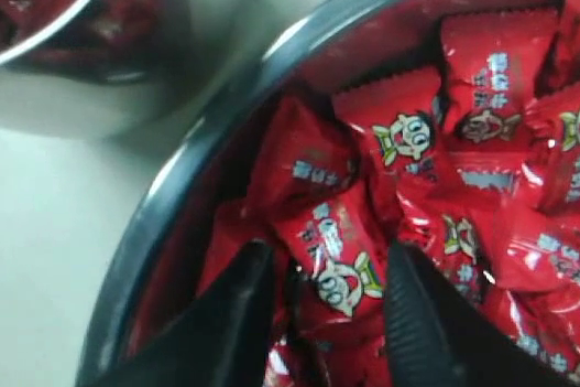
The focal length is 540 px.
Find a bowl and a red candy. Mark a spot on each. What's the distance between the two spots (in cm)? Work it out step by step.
Bowl: at (81, 92), depth ~ 10.0 cm
Red candy: at (494, 51), depth ~ 13.4 cm
Gap across the image ~ 8.7 cm
Depth gap = 13.4 - 10.0 = 3.4 cm
Straight-line distance = sqrt(gap across the image**2 + depth gap**2) = sqrt(8.7**2 + 3.4**2) = 9.3 cm
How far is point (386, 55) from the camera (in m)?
0.135
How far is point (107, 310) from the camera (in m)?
0.113
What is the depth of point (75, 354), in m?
0.151
